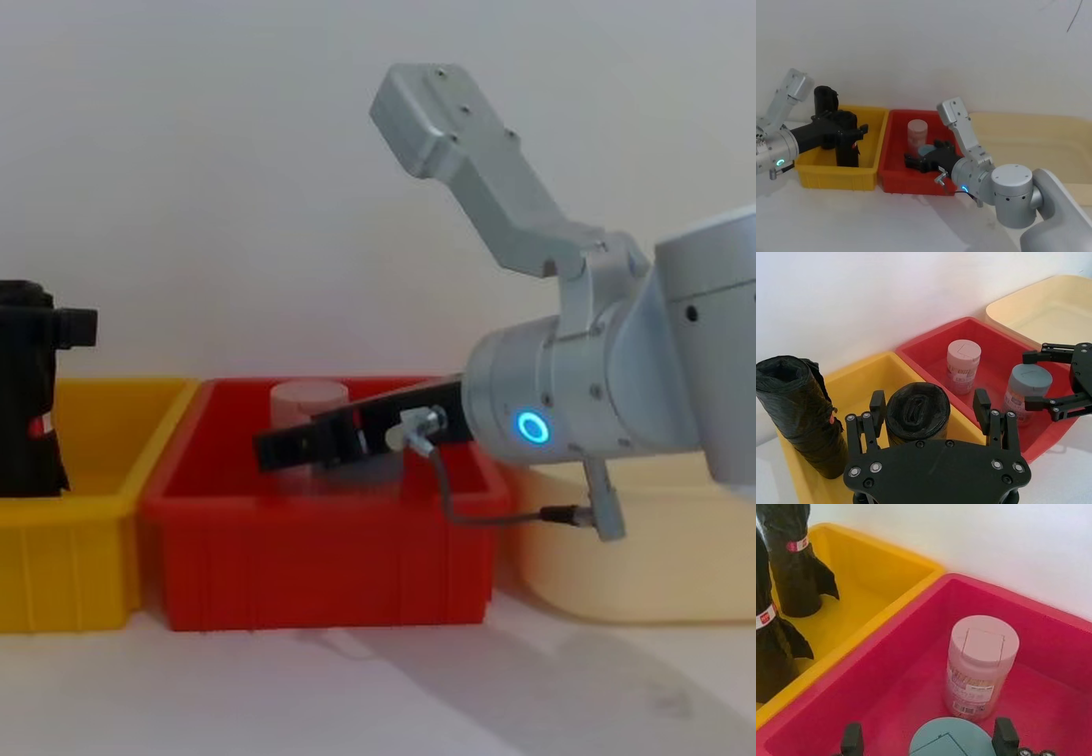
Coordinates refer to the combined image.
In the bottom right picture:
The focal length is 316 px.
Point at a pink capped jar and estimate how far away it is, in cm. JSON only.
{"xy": [981, 668], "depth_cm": 22.0}
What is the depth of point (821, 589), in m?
0.370
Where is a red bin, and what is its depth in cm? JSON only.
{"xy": [1040, 607], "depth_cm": 28.1}
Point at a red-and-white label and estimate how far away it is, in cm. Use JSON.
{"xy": [756, 618], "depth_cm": 21.3}
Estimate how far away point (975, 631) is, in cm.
23.3
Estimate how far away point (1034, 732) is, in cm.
26.7
